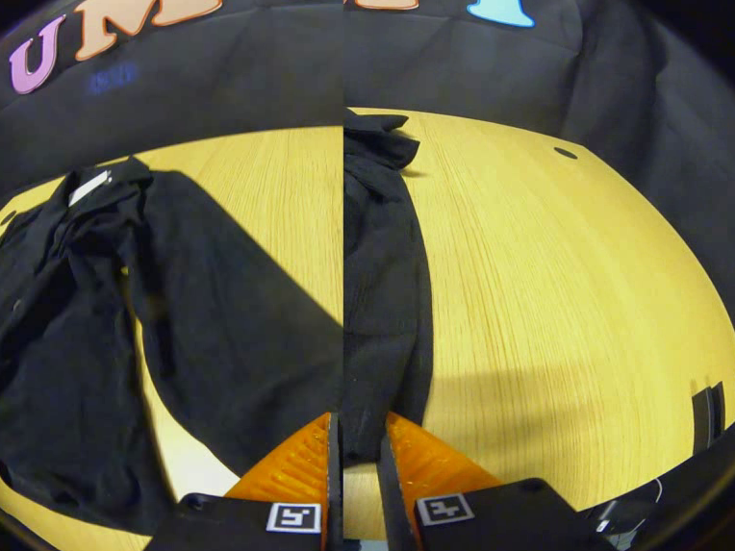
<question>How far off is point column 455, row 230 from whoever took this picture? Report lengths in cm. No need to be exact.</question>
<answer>Maybe 29 cm.</answer>
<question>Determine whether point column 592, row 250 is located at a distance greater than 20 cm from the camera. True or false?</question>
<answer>True</answer>
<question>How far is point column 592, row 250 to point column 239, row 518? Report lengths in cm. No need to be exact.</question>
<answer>That's roughly 38 cm.</answer>
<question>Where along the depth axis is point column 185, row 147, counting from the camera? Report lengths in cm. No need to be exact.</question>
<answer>About 48 cm.</answer>
